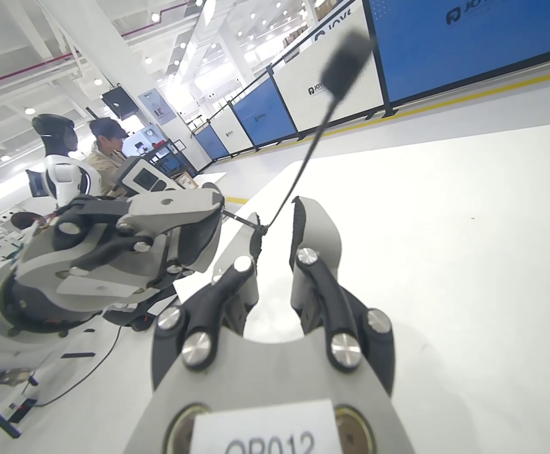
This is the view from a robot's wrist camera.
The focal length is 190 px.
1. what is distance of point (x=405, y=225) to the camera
29.7 cm from the camera.
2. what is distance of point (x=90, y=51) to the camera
245.3 cm from the camera.
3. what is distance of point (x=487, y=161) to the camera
31.2 cm from the camera.
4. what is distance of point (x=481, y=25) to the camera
129.9 cm from the camera.
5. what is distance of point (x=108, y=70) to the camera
256.9 cm from the camera.
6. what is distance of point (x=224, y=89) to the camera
502.6 cm from the camera.
